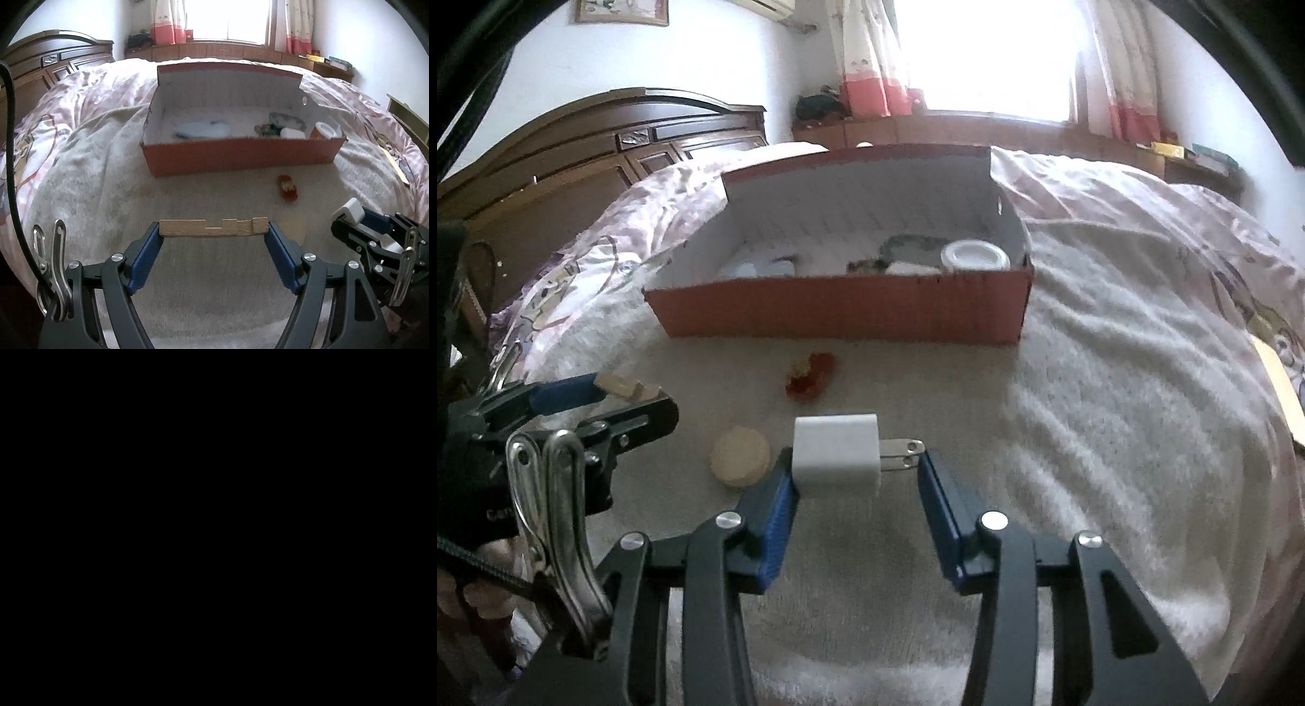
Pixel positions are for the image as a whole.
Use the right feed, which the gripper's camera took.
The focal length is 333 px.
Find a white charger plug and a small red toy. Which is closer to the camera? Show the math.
White charger plug: at (838, 455), depth: about 10.3 cm
Small red toy: at (810, 375), depth: about 18.0 cm
Depths: 10.3 < 18.0
Closer to the camera: white charger plug
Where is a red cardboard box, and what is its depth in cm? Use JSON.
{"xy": [838, 309], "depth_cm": 19.3}
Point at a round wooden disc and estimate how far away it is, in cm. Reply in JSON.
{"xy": [739, 456], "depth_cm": 15.2}
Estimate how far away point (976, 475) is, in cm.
13.8
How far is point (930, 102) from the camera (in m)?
2.00
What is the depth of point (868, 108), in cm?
188.2
